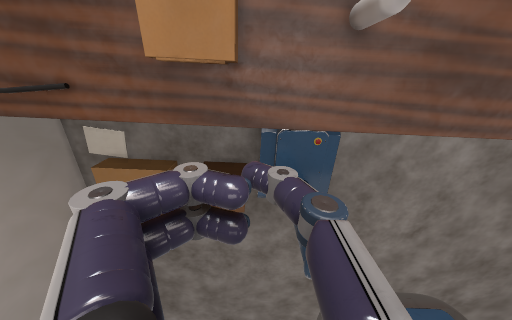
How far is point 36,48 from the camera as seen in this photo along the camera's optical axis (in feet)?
1.615

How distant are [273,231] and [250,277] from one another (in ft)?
2.425

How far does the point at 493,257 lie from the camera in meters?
1.934

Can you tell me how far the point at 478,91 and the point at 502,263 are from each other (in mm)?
2810

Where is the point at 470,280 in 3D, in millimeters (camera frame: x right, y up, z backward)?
(2463, -1384, -2089)

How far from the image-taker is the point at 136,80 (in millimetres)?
524

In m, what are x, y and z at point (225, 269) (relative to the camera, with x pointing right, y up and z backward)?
(-0.340, -1.220, -2.027)

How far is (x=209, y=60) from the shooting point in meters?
0.446

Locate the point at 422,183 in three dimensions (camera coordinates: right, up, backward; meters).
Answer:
(1.432, -0.202, -1.564)

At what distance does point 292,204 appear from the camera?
90mm

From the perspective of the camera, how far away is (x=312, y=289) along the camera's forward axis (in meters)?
2.168

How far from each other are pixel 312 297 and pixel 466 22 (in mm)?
2702

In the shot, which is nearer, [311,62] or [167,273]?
[311,62]

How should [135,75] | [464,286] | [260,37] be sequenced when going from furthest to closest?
1. [464,286]
2. [135,75]
3. [260,37]

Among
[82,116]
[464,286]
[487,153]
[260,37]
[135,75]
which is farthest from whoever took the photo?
[464,286]

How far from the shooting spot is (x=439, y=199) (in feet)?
5.353

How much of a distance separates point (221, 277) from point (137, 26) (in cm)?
233.8

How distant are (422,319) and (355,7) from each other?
665 millimetres

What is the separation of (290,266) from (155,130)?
1.909 meters

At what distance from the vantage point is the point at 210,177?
83mm

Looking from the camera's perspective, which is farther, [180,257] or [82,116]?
[180,257]

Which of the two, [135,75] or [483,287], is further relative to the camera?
[483,287]

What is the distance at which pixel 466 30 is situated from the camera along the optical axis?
47.2cm
